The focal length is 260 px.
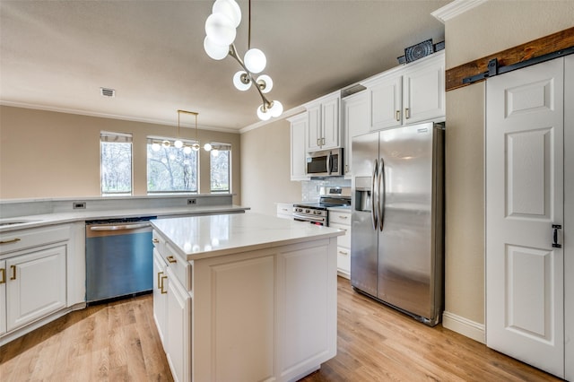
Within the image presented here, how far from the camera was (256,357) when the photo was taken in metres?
1.38

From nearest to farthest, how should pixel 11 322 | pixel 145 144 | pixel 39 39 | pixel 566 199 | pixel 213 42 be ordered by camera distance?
pixel 213 42, pixel 566 199, pixel 11 322, pixel 39 39, pixel 145 144

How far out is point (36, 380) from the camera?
162 cm

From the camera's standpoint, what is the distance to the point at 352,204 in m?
2.94

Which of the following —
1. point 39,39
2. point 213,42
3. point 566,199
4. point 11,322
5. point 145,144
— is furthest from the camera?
point 145,144

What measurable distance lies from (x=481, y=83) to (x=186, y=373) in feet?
8.90

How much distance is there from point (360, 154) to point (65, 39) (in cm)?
315

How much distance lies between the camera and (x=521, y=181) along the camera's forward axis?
5.83 ft

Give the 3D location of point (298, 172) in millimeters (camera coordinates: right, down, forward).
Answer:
(192, -315, 4453)

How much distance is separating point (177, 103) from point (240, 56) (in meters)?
2.20

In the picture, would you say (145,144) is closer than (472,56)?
No

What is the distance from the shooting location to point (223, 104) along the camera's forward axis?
4617 mm

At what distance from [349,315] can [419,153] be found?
63.3 inches

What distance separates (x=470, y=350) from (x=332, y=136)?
273 cm

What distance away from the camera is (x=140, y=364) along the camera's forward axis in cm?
176

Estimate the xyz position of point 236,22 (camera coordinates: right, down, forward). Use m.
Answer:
(-0.23, -0.77, 1.19)

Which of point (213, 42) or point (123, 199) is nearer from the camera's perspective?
point (213, 42)

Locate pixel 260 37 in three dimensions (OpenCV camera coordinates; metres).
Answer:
(-0.25, -1.47, 2.48)

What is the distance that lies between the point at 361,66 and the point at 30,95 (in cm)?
500

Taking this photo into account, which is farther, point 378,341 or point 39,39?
point 39,39

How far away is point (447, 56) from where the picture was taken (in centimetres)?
224

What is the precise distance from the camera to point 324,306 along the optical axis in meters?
1.64

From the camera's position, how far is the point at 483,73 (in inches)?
77.7
